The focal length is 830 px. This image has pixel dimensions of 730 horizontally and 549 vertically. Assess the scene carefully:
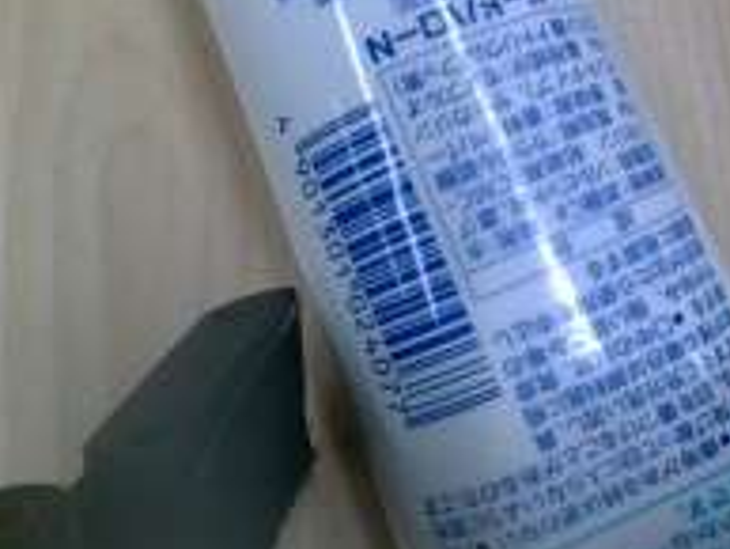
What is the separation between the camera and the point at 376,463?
0.093 m

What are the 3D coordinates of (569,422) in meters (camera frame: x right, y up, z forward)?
(0.021, -0.015, 0.081)

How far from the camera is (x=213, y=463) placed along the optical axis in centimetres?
6.8

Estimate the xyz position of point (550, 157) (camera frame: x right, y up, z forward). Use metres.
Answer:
(0.019, 0.012, 0.081)

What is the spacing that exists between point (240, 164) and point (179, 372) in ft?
0.152

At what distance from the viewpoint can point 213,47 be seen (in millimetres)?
121

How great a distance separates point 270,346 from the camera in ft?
0.267

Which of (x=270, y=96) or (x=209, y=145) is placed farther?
(x=209, y=145)

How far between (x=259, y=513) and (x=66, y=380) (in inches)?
1.79

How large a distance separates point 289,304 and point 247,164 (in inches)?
1.39

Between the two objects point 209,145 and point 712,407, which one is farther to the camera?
point 209,145

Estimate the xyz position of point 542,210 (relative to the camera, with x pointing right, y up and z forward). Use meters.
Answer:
(0.018, 0.006, 0.081)

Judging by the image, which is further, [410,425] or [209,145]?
[209,145]

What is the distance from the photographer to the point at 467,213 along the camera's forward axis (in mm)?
81

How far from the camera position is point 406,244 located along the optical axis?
0.083 meters

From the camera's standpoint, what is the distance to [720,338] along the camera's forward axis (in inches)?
3.28

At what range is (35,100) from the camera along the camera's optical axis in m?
0.120

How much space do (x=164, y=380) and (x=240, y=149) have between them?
4.9cm

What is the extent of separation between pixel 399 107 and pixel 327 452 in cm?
4.9

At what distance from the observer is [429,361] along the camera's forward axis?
8.3 centimetres
